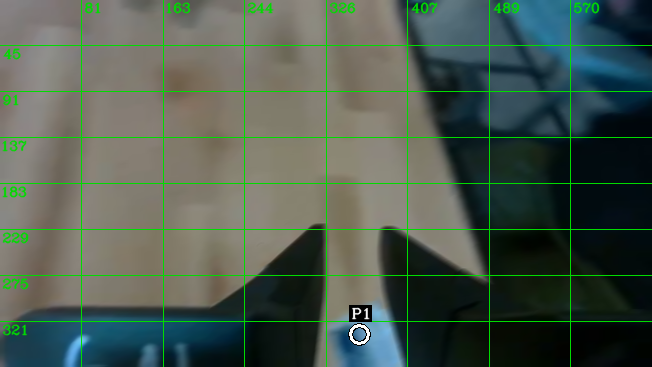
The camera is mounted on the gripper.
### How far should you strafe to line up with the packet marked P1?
1.2 cm right.

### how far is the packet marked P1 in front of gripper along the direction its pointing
Around 9.1 cm.

